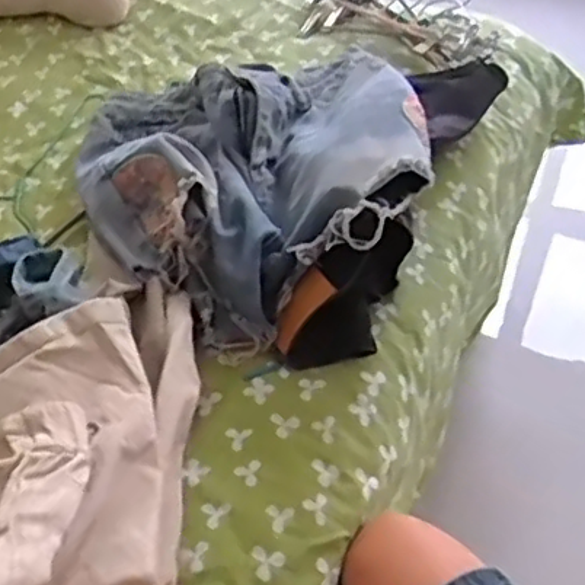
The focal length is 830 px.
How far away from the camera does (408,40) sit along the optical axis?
3.892 feet

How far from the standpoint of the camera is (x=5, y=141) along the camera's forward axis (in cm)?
107.9

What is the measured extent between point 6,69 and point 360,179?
0.668 meters

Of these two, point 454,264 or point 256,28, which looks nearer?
point 454,264

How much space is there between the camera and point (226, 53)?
1204 millimetres

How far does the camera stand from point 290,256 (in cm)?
76.0

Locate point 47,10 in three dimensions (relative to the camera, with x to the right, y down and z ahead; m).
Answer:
(-0.379, -0.435, 1.283)

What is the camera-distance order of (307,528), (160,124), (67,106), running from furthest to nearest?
(67,106) > (160,124) > (307,528)

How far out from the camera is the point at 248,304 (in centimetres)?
78.8

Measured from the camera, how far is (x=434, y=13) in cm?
127.7

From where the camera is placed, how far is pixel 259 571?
646 millimetres

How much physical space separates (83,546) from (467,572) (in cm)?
29.9

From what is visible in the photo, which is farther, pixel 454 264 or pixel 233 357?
pixel 454 264

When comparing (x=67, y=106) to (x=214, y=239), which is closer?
(x=214, y=239)

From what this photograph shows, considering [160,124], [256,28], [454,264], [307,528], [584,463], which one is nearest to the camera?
[307,528]

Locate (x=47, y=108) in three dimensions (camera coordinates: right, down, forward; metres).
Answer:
(-0.335, -0.252, 1.132)

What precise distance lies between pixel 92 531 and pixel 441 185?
23.29 inches

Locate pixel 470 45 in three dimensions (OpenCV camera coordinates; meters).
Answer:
(0.234, -0.324, 1.108)

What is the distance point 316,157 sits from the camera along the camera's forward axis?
81.2cm

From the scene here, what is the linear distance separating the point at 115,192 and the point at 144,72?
14.43 inches

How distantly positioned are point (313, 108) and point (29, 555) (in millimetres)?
671

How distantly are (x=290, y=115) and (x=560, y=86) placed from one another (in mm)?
504

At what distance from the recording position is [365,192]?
758 millimetres
